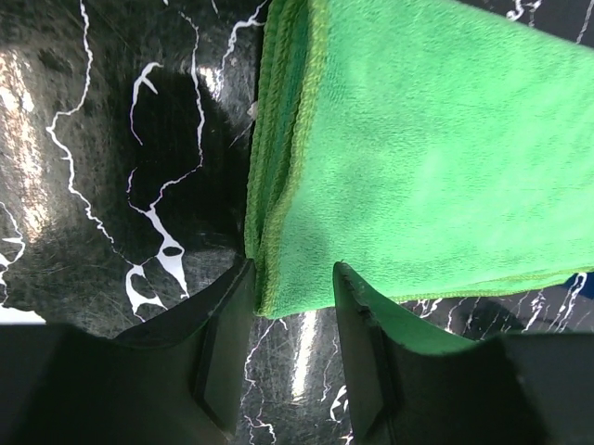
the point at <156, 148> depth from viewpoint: 0.129 m
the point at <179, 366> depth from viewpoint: 0.060 m
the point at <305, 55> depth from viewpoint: 0.120 m
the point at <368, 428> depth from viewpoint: 0.083 m
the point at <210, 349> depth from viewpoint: 0.080 m
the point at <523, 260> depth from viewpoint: 0.216 m
